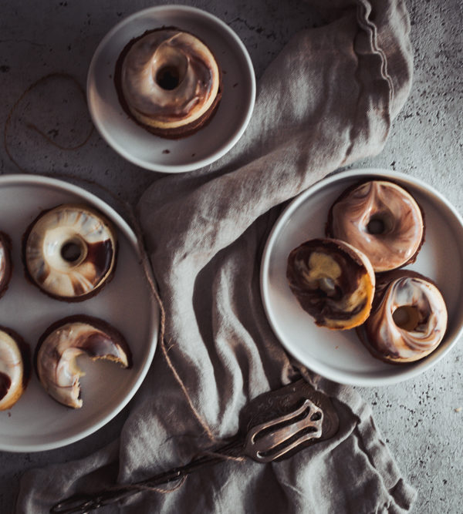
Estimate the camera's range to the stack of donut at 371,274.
Measured from the camera, the stack of donut at 371,274 is 55.6 cm away.
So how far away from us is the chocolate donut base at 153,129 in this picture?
Seen from the camera, the chocolate donut base at 153,129 lies at a depth of 56.7 cm.
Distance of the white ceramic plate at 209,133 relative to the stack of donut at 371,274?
The actual distance between the stack of donut at 371,274 and the white ceramic plate at 209,133 is close to 17.1 cm.
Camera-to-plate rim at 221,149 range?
Along the camera's viewing axis, the plate rim at 221,149 is 56.4 cm out.
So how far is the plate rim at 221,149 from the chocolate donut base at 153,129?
The distance of the plate rim at 221,149 from the chocolate donut base at 153,129 is about 5.6 cm.
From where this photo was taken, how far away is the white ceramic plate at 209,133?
Relative to the camera, the white ceramic plate at 209,133 sits at a depth of 58.1 cm.
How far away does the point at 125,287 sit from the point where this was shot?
The camera sees the point at 125,287 at a depth of 58.7 cm.
